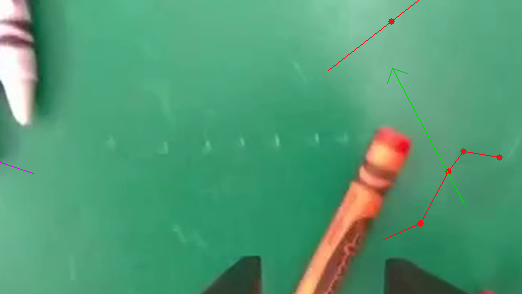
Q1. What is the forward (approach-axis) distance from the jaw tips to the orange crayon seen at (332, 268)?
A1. 1.2 centimeters

